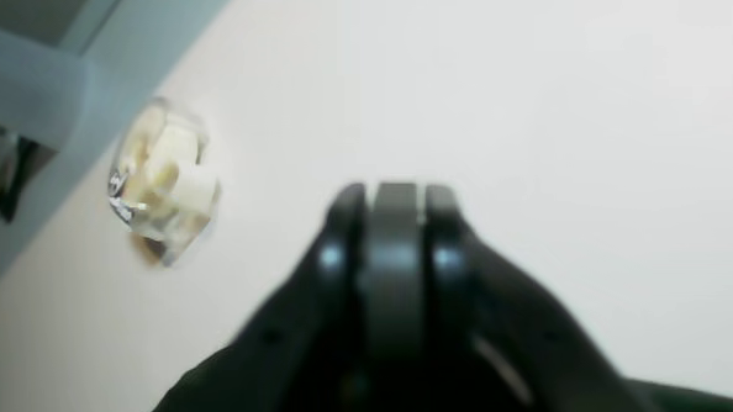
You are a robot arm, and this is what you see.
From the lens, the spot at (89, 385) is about 41.7 centimeters away.
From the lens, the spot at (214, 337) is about 32.3 centimeters away.
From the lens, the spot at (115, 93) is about 54.1 centimeters away.
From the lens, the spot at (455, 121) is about 24.3 centimeters away.
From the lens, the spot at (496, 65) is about 23.7 centimeters away.
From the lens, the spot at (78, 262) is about 49.6 centimeters away.
